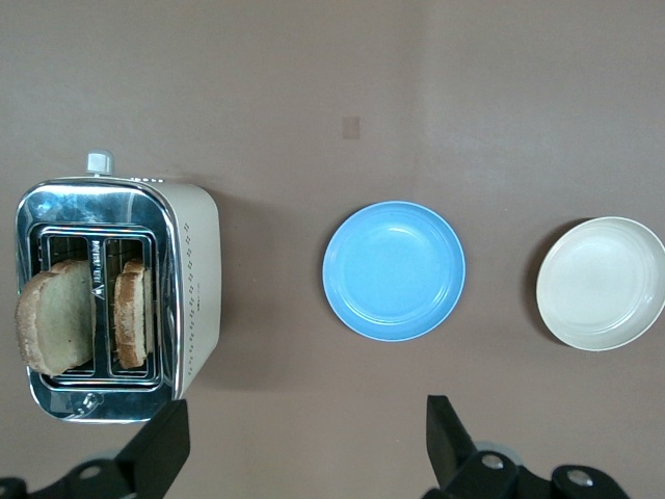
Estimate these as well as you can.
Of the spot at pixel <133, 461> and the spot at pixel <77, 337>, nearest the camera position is the spot at pixel <133, 461>.
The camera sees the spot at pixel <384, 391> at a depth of 61 cm.
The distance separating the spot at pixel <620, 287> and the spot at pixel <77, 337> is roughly 70 cm.
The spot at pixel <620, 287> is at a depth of 58 cm.
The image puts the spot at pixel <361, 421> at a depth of 61 cm.
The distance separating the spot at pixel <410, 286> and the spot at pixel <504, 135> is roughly 25 cm.
